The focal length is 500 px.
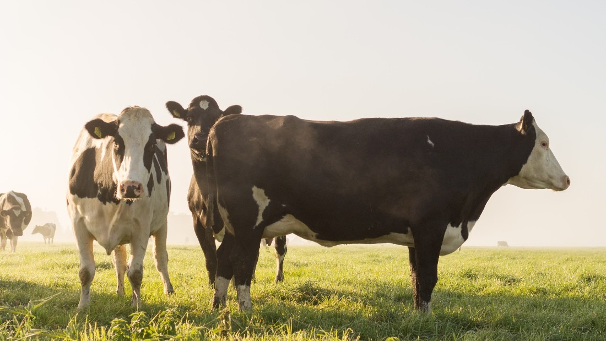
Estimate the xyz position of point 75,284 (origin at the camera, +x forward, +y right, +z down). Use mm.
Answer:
(9000, -4120, 2068)

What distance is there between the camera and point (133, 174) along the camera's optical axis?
20.6ft

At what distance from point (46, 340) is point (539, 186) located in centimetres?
672

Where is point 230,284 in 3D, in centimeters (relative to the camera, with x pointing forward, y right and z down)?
(902, -132, 207)

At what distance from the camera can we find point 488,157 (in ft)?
22.5

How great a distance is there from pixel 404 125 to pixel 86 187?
4.54 m

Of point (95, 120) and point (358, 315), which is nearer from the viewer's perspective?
point (358, 315)

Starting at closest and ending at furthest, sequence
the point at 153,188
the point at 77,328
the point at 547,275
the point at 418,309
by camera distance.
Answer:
the point at 77,328
the point at 418,309
the point at 153,188
the point at 547,275

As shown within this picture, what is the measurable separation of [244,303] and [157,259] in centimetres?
353

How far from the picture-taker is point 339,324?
5.46 m

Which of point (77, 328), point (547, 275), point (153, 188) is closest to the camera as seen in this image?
point (77, 328)

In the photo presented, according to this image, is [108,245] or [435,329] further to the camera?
[108,245]

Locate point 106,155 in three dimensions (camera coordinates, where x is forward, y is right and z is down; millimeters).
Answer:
(7027, -2788, -211)

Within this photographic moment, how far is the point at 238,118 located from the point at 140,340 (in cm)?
353

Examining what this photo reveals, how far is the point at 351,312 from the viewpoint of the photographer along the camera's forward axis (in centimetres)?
596

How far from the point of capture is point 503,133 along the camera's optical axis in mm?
7113

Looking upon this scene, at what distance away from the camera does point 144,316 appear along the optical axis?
4.26m

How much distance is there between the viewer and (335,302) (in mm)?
6633

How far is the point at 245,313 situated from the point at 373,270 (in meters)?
7.00

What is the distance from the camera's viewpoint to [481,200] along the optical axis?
696cm

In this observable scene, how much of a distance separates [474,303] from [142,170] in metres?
5.03

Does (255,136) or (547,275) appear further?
(547,275)

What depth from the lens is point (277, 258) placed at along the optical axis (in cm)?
1064
